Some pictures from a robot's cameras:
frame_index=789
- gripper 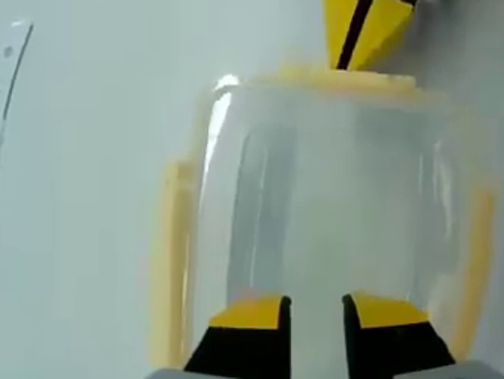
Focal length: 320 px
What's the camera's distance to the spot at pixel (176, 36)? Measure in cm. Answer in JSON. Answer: {"answer_cm": 23.1}
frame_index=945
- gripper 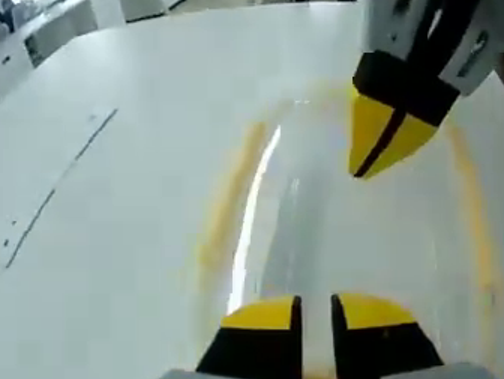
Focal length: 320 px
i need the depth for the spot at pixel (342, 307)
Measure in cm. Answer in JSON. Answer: {"answer_cm": 9.9}
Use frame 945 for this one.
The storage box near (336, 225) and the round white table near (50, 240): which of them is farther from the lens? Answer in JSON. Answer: {"answer": "round white table"}
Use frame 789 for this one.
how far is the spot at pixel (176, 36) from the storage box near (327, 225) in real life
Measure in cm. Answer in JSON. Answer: {"answer_cm": 18.6}
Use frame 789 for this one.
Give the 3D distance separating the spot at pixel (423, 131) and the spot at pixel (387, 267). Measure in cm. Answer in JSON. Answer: {"answer_cm": 9.6}
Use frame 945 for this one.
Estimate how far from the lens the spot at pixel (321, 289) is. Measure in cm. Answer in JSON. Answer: {"answer_cm": 21.0}
